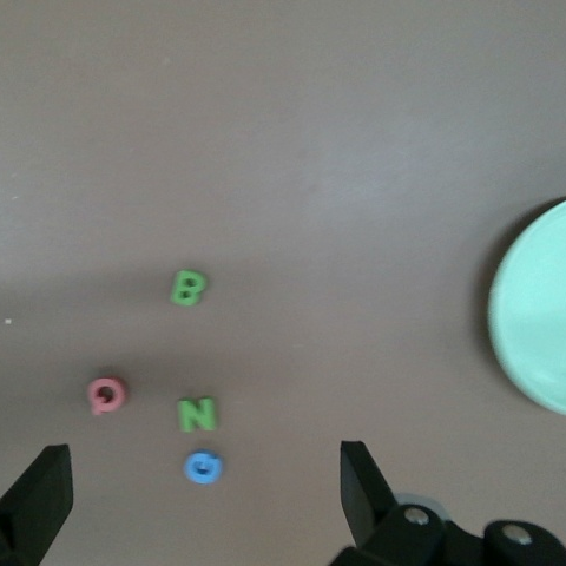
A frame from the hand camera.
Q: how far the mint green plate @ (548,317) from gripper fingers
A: 0.378 m
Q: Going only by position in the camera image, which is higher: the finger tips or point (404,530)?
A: the finger tips
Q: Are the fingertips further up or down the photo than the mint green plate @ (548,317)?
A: down
